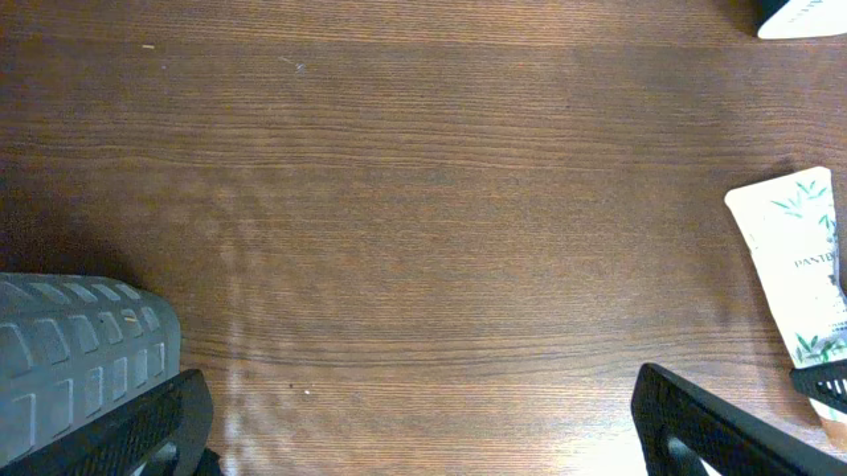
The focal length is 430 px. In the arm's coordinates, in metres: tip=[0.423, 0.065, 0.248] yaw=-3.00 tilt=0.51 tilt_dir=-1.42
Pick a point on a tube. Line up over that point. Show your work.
Tube: pixel (784, 206)
Where the gripper would land: (425, 296)
Gap right in the picture ~ 0.300 m
Gap up in the picture ~ 0.077 m
Picture right, in the arm's axes = (cos(yaw), sin(yaw)) = (cos(-3.00), sin(-3.00)) = (-0.990, -0.141)
Picture up, in the arm's axes = (-sin(yaw), cos(yaw)) = (0.141, -0.990)
Move = gap right * picture right + gap up * picture up = 0.300 * (-0.990, -0.141) + 0.077 * (0.141, -0.990) = (-0.286, -0.119) m
Target = tip + move = (0.423, 0.065) + (-0.286, -0.119) = (0.137, -0.054) m
Distance to move = sqrt((-0.286)**2 + (-0.119)**2) = 0.310 m
Lined up before the move (within 0.02 m)? 0.310 >= 0.02, so no
